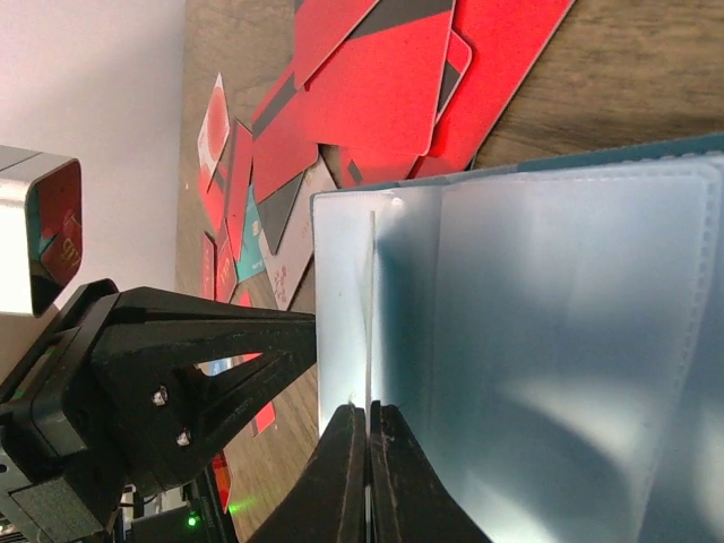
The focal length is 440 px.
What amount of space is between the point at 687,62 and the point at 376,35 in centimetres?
9.5

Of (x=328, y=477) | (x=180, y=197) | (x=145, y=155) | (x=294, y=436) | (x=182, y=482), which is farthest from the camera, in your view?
(x=145, y=155)

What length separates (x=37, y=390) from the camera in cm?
12.8

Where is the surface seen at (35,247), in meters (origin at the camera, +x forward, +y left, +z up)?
(0.126, 0.094, 0.007)

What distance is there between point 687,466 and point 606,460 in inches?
0.53

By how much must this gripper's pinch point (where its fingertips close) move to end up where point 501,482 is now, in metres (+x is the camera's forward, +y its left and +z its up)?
(0.007, -0.032, -0.015)

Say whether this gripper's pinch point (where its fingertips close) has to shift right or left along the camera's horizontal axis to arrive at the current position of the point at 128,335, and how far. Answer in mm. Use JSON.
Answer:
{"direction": "left", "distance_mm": 81}

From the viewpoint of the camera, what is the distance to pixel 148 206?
55.6cm

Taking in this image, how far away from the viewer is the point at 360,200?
0.13 m

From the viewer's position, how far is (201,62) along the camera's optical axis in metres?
0.37

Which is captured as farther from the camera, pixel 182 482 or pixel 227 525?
pixel 227 525

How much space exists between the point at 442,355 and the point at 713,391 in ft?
0.20

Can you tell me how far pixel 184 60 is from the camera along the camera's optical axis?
0.44 metres

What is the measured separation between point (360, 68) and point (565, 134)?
84 mm

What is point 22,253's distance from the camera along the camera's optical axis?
12.2cm

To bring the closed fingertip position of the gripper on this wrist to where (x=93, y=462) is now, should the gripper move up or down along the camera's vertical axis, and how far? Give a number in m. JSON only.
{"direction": "down", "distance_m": 0.027}

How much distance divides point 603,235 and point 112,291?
19.8 cm

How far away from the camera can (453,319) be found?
4.39 inches

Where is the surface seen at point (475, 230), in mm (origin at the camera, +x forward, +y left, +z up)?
(102, -27, 10)

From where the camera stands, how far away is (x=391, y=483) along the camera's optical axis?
0.207 feet

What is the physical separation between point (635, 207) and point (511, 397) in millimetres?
47

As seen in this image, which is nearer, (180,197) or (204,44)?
(204,44)

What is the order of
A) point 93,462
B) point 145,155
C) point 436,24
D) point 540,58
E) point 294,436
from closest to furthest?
point 540,58 → point 436,24 → point 93,462 → point 294,436 → point 145,155

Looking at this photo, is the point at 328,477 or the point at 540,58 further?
the point at 540,58

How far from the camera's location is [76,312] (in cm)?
17.7

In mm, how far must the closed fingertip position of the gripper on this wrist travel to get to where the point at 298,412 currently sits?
137

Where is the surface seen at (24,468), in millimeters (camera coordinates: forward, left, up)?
(122, 94, -55)
